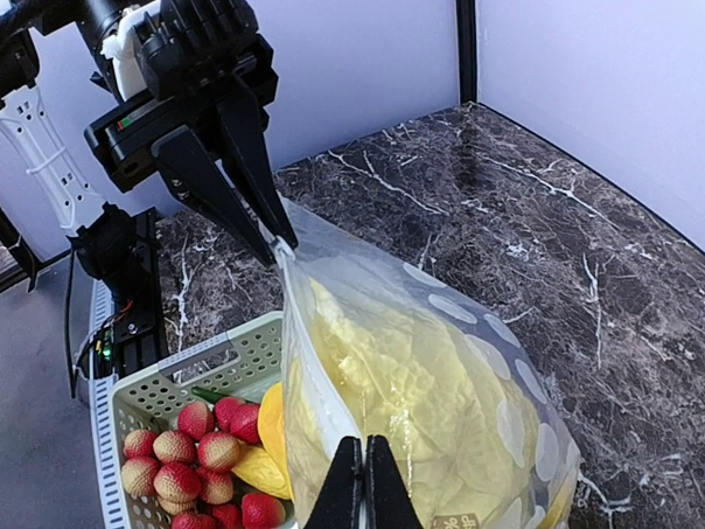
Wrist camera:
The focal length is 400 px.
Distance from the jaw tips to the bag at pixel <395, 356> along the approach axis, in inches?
2.0 inches
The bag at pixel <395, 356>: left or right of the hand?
right
